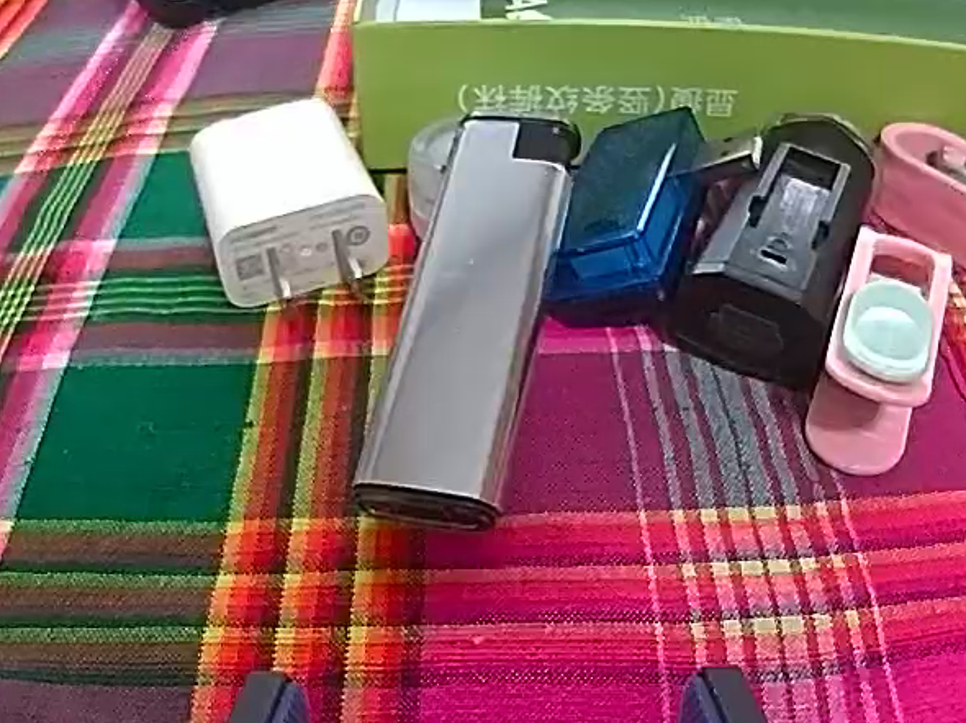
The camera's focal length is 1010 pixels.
Moving the white charger plug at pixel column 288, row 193 toward the silver lighter: is that a move to the left or to the right in this view?
right
With the gripper camera view in mind, would the silver lighter be wider than 10 mm?
yes
The gripper's maximum opening is 16 mm. Is the white charger plug too wide to go between the fingers?
yes
Image-space vertical direction needed to move the silver lighter onto the white charger plug: up or down?
up
